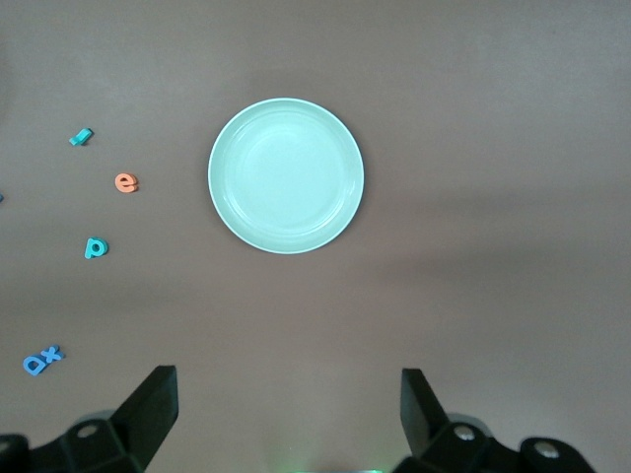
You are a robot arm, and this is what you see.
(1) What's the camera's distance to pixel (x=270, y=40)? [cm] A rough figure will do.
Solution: It's roughly 46 centimetres from the lens.
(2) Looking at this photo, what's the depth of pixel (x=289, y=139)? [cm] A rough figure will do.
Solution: Estimated at 49 centimetres.
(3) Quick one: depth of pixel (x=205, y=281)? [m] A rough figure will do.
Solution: Its depth is about 0.55 metres.
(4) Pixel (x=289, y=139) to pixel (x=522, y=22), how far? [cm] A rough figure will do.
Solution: I'd say 32 centimetres.
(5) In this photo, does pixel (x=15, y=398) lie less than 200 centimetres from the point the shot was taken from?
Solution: Yes.
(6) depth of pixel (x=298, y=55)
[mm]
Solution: Somewhere near 470 millimetres.
